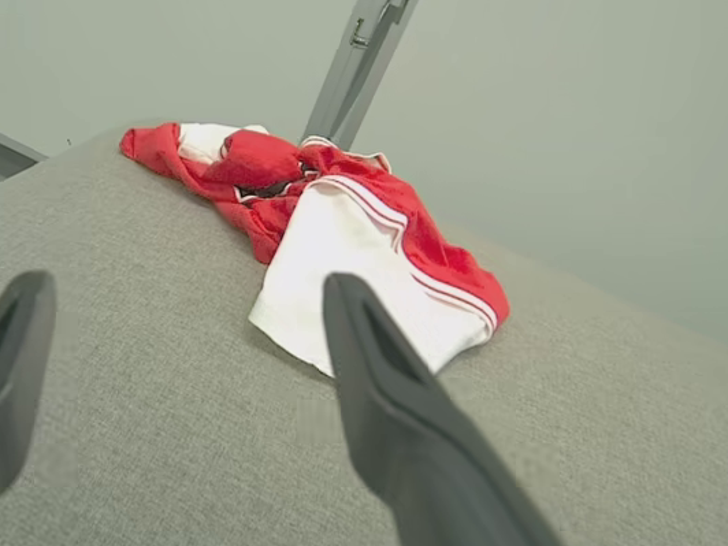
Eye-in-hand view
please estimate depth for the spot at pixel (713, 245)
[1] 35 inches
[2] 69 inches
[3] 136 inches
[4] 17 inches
1
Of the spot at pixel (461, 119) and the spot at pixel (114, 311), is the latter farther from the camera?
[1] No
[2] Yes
1
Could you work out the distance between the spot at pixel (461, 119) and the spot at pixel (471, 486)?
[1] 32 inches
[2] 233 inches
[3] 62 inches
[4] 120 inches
1
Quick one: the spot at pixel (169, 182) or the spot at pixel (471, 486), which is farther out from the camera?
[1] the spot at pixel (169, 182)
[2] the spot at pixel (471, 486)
1
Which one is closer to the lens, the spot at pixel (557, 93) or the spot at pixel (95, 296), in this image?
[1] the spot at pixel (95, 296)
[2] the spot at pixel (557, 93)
1
